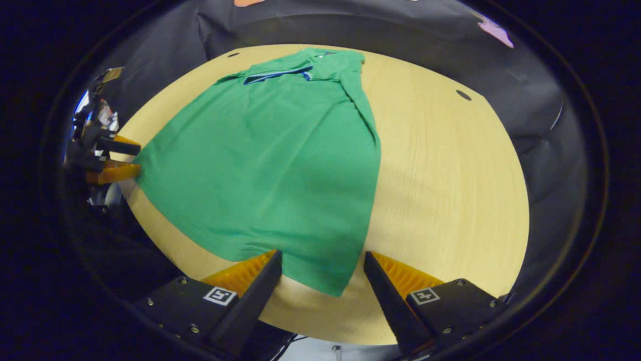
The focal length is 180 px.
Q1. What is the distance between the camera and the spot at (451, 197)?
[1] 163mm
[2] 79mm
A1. 1

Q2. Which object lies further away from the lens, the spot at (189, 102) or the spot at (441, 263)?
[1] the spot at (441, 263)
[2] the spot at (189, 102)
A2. 2

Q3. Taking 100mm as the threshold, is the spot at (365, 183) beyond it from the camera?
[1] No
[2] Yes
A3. 2

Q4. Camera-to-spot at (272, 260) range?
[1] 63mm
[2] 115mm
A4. 2

